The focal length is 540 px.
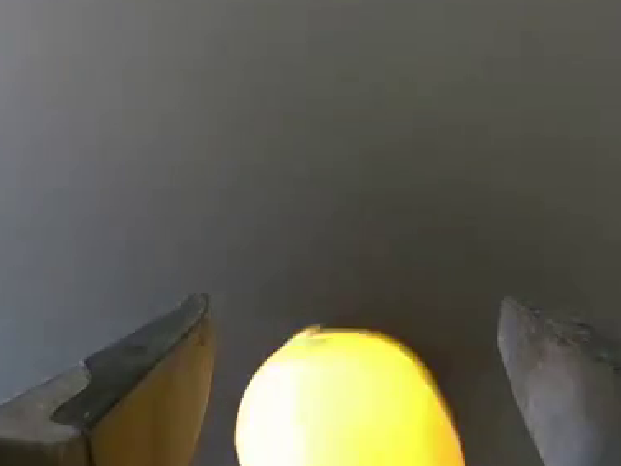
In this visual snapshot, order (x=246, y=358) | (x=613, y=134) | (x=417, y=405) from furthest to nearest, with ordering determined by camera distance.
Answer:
1. (x=246, y=358)
2. (x=613, y=134)
3. (x=417, y=405)

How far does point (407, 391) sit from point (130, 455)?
7.6 centimetres

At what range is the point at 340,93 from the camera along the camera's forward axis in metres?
0.157

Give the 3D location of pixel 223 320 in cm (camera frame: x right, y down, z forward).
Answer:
(-2.7, 2.7, 16.7)

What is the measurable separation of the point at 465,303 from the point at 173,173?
0.097m

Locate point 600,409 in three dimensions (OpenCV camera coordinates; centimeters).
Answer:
(4.1, 2.5, 7.5)

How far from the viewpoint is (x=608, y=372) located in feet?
0.239

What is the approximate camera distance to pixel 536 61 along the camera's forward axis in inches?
5.83

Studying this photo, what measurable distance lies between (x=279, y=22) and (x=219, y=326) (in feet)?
0.310

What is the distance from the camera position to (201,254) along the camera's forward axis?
0.167 meters

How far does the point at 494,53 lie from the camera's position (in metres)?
0.150

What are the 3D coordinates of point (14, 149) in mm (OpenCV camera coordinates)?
(-97, -28, 174)

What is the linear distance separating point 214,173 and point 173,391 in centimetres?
9.3

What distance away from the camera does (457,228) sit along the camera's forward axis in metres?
0.154

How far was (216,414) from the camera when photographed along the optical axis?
0.171 meters

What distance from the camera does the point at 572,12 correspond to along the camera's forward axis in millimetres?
146

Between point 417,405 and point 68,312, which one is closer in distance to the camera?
point 417,405

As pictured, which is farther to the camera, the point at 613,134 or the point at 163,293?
the point at 163,293

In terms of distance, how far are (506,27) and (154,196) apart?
0.380ft

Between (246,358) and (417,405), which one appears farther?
(246,358)

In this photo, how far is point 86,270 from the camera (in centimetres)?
17.4

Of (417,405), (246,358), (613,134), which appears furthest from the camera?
(246,358)
